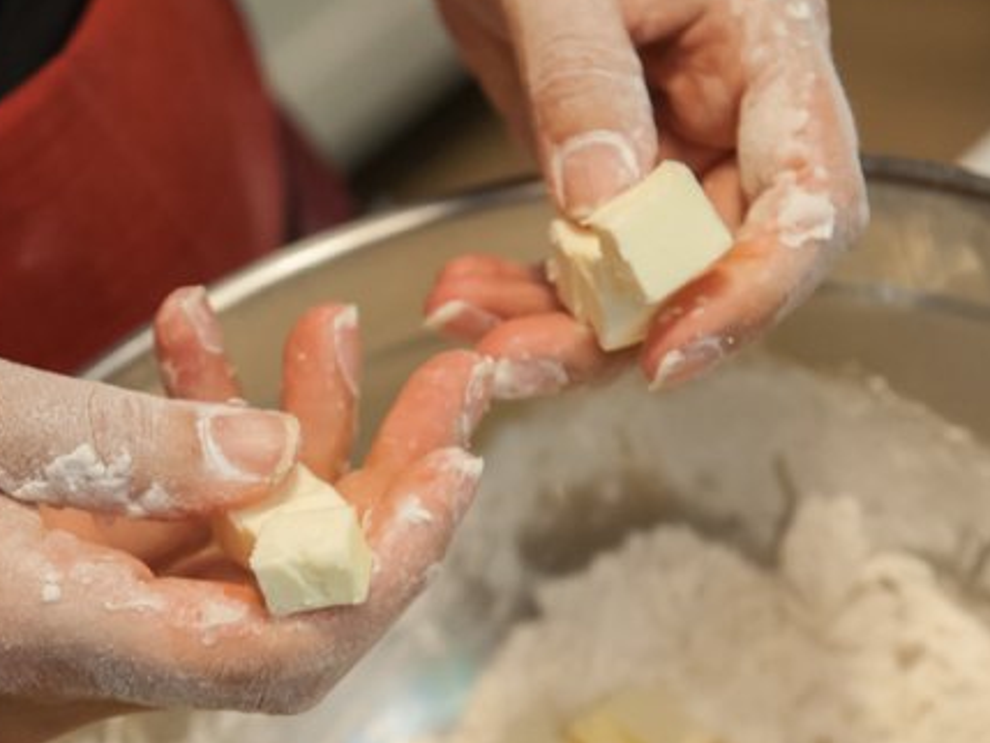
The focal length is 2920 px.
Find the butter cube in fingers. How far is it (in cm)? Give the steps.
Location: (635, 252)
Edge pixels: (571, 312), (705, 192)
Size in the image = √((705 − 571)² + (312 − 192)²) = 180 px
Actual size ≈ 2.9 cm
Depth = focal length × actual size / size in the image = 2920 × 2.9 / 180 = 47.0 cm
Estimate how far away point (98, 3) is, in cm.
61.2
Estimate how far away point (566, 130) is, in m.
0.497
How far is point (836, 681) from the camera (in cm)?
57.3
